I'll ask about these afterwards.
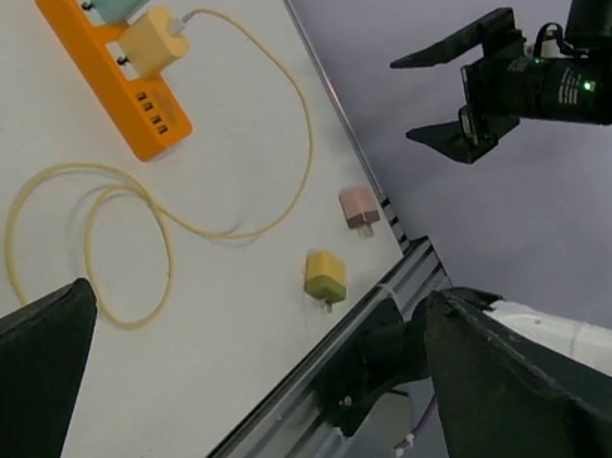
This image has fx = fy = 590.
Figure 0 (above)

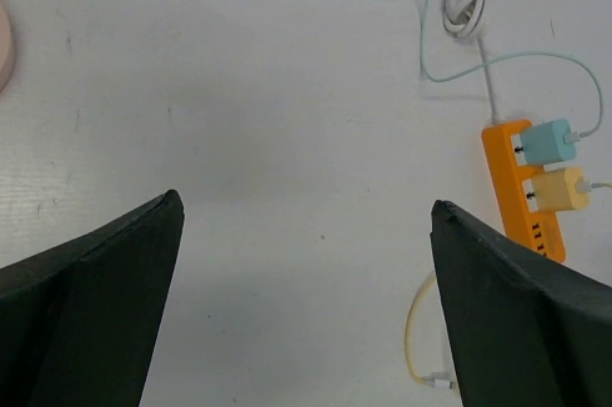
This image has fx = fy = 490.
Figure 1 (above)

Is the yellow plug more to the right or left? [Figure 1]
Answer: right
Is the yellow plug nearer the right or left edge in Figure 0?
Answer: left
